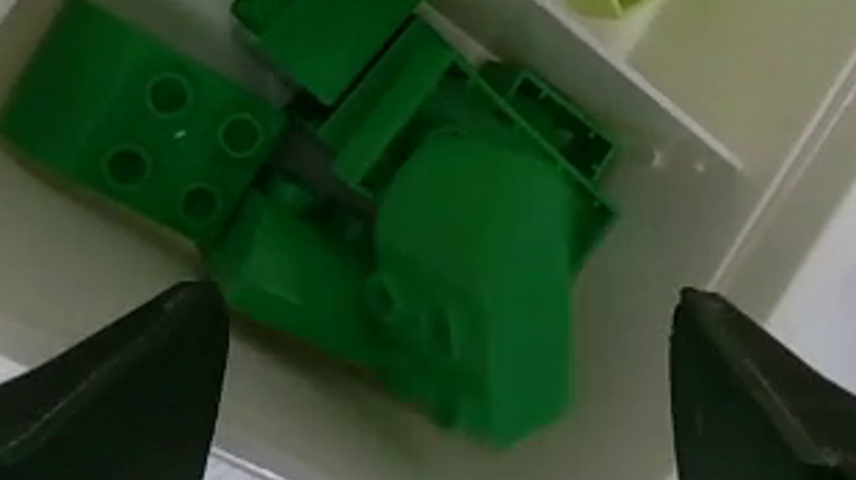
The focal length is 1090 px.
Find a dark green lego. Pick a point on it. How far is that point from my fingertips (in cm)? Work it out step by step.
Where the fingertips would meet: at (428, 313), depth ≈ 14.9 cm
Dark green lego: at (106, 111), depth ≈ 20.6 cm
Ahead = object depth - fingertip depth = 20.6 - 14.9 = 5.7 cm
Right of the fingertips ≈ -6.3 cm
Down from the fingertips ≈ -3.2 cm
Straight-line distance = √(ahead² + right² + down²) = √(5.7² + (-6.3)² + (-3.2)²) = 9.1 cm
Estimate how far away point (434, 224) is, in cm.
19.8
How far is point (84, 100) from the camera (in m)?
0.206
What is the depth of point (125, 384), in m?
0.112
